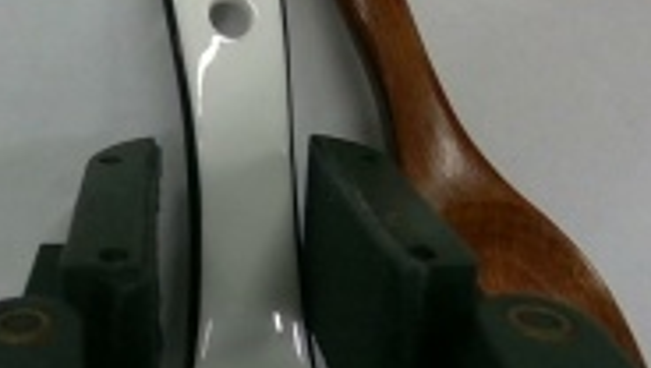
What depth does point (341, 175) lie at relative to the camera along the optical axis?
0.288ft

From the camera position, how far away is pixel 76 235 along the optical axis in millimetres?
71

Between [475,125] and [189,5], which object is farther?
[475,125]

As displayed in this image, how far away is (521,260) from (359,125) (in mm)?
30

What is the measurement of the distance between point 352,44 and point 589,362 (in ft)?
0.214

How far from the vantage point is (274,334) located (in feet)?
0.300

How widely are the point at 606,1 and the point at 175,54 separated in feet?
0.250

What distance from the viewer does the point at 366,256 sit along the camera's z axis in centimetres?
7.8

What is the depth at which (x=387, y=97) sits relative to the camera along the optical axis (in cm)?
11.3

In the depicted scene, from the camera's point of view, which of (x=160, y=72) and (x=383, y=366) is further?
(x=160, y=72)

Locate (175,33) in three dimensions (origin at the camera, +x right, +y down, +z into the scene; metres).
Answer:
(-0.020, -0.020, 0.101)

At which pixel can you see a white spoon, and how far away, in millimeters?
[235,164], 90 millimeters

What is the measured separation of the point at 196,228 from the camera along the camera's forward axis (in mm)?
89

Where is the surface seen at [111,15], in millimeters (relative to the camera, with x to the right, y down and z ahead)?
(-30, -24, 105)

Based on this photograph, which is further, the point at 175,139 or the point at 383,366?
the point at 175,139

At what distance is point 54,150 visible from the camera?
0.102 m

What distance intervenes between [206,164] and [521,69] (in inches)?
2.53

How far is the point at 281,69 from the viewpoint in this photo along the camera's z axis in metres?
0.104
